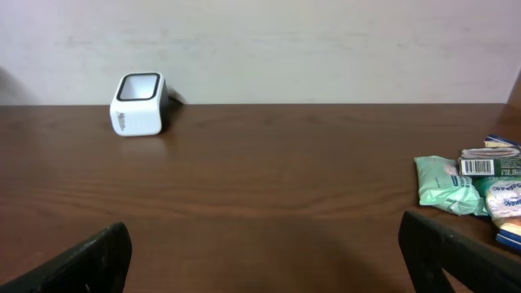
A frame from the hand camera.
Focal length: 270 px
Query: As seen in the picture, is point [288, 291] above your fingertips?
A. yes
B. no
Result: B. no
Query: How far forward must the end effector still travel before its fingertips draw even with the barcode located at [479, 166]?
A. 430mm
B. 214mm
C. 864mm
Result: B. 214mm
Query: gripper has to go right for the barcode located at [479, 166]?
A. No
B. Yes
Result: B. Yes
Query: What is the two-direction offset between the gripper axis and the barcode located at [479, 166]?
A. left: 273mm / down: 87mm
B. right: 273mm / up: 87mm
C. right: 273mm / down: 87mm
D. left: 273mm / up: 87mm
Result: C. right: 273mm / down: 87mm
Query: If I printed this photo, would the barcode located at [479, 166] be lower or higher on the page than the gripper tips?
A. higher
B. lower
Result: A. higher
